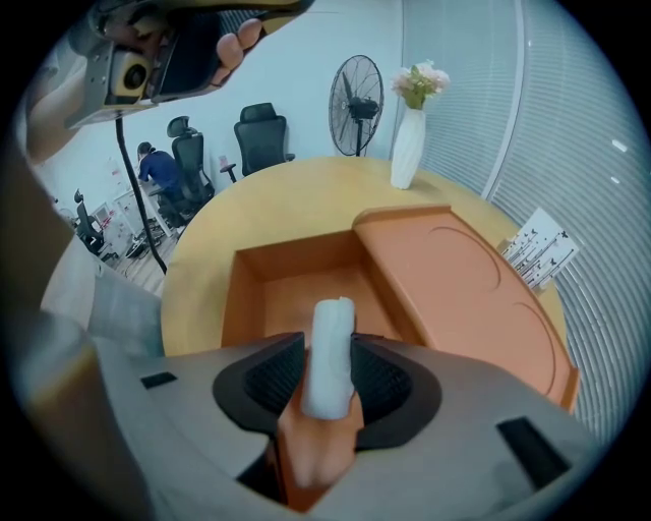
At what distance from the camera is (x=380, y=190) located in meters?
0.375

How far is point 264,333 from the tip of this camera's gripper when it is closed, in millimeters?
61

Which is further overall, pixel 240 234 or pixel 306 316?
pixel 240 234

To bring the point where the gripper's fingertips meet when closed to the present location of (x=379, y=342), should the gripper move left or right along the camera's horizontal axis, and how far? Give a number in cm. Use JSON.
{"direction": "right", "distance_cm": 4.3}

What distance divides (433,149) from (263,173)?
100.7 cm

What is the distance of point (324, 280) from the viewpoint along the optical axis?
174mm

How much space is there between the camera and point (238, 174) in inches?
63.88

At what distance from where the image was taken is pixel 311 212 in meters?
0.295

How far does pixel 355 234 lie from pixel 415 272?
6.8 cm

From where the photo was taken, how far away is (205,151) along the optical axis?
1.368 meters

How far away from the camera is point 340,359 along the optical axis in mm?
107

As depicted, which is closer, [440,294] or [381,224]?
[440,294]

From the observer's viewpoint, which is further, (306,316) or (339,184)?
(339,184)

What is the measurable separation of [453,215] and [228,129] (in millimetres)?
2139

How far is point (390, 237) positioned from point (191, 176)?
2.061 meters

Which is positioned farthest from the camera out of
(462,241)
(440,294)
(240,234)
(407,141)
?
(407,141)

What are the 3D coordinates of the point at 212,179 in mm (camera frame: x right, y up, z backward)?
(-1506, 1046, -1640)

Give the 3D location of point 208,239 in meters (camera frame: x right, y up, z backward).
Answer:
(-0.214, 0.033, -0.240)

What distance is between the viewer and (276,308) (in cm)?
15.1

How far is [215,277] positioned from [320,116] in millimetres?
1758

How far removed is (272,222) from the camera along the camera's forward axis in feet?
0.893

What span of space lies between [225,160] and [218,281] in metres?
1.679

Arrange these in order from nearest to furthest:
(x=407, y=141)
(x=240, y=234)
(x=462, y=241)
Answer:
1. (x=462, y=241)
2. (x=240, y=234)
3. (x=407, y=141)

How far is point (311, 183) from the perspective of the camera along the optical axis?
40.7 cm

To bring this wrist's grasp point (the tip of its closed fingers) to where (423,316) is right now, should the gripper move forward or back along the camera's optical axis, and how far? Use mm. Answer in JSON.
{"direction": "back", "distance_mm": 24}

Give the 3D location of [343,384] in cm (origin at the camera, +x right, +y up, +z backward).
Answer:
(1.5, -10.1, -10.1)

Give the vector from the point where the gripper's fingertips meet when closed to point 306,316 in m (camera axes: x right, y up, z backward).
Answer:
(-0.011, -0.005, -0.038)
